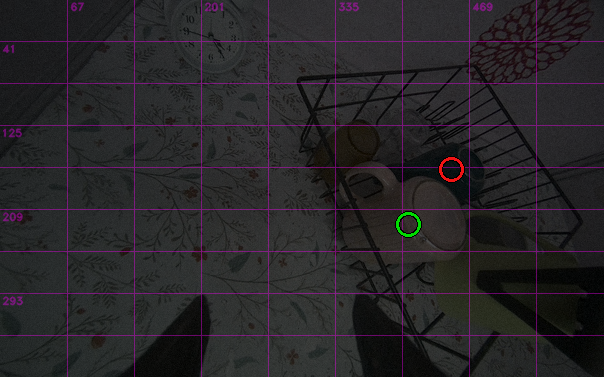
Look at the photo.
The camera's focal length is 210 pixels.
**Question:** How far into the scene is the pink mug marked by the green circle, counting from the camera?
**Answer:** 8 inches

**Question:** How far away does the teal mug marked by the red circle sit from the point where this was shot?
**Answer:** 10 inches

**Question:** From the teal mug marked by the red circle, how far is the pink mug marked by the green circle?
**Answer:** 5 inches

